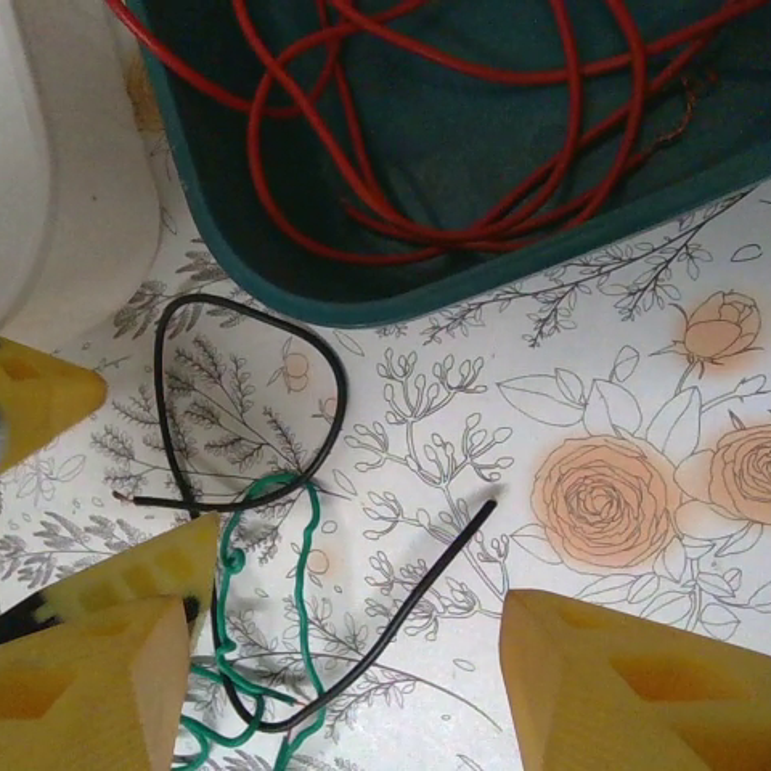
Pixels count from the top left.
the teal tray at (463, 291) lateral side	right
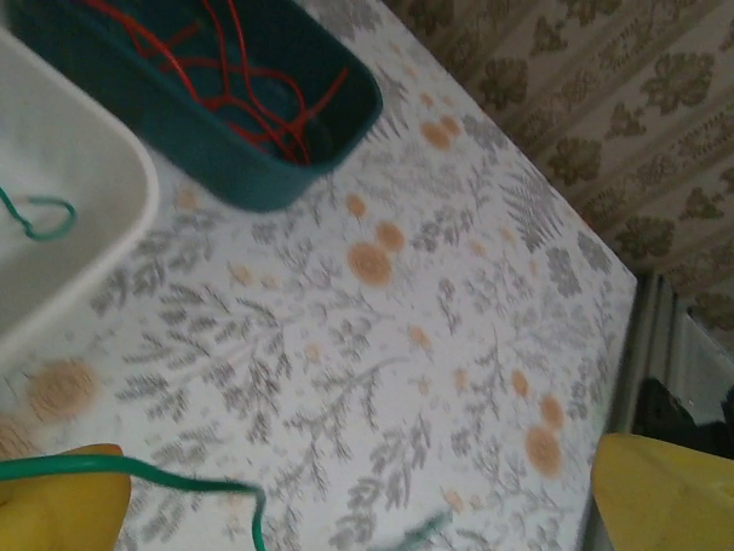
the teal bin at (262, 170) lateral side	left
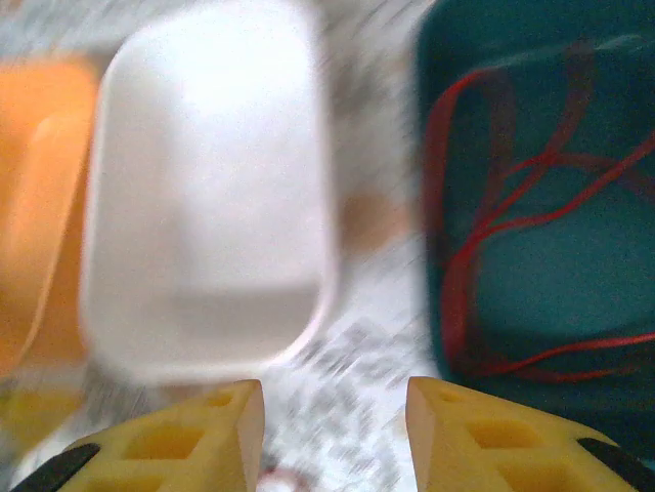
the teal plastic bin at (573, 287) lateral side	right
